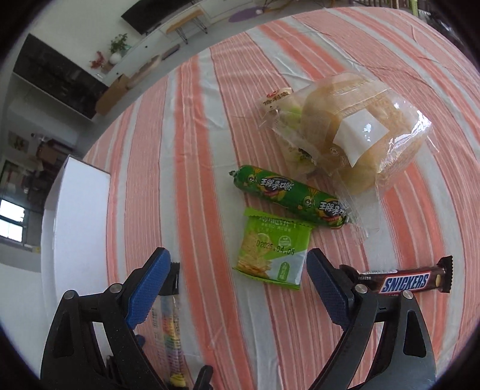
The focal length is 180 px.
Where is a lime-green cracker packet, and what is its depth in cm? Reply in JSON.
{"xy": [271, 255], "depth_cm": 12.9}
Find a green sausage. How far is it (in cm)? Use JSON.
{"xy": [289, 196], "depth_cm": 12.4}
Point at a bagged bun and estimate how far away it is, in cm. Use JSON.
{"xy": [357, 135], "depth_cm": 7.6}
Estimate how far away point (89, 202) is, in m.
0.245
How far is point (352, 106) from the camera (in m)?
0.080
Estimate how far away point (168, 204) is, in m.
0.200
